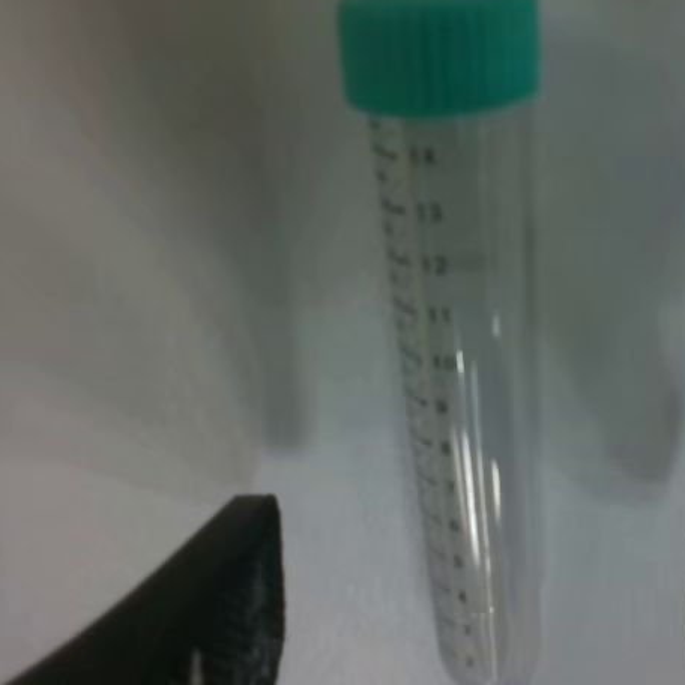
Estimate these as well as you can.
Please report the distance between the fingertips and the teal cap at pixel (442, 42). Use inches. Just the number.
2.6
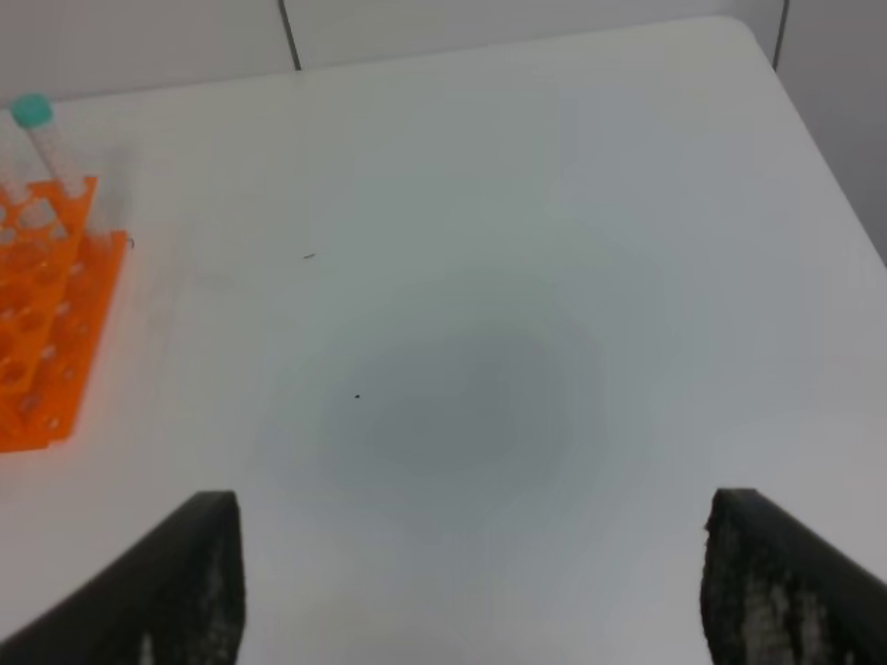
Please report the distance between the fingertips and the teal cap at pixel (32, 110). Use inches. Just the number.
17.6
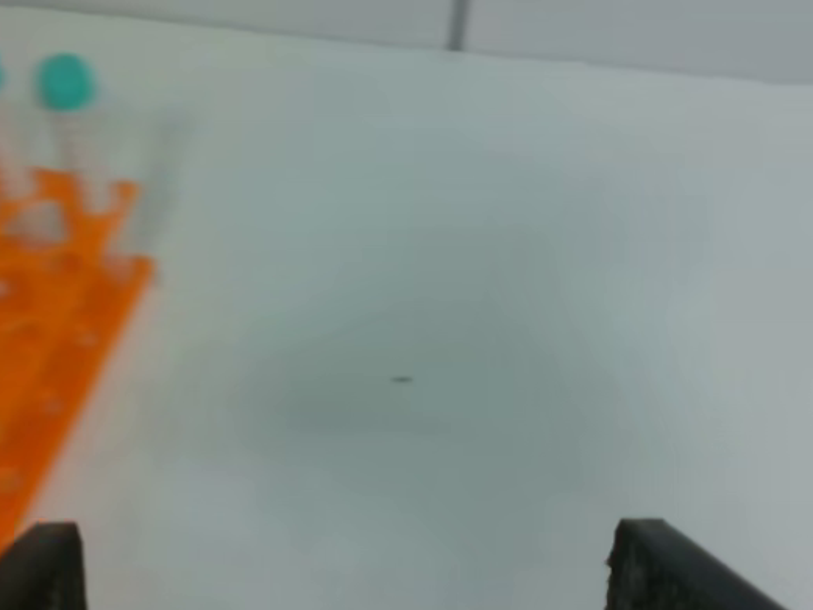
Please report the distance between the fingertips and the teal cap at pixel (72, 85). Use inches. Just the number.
10.6
